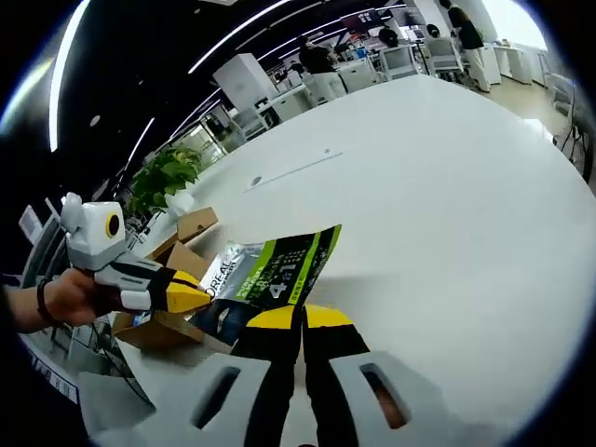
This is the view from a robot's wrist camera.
Not the pixel distance, the real one: how far is pixel (358, 106) from pixel (351, 75)? -> 89.1 inches
Figure out whether pixel (211, 314) or pixel (358, 106) is nearer the camera. -> Pixel (211, 314)
From where this photo was taken, how far away is pixel (354, 208)? -> 10.3 inches
Given 200 inches, is pixel (351, 75) nearer the camera than that? (Y/N) -> Y
How far away does pixel (303, 290) sit from the point where this was shot? -> 5.2 inches
Which one is deeper in the image, pixel (401, 150) or pixel (461, 169)? -> Pixel (401, 150)
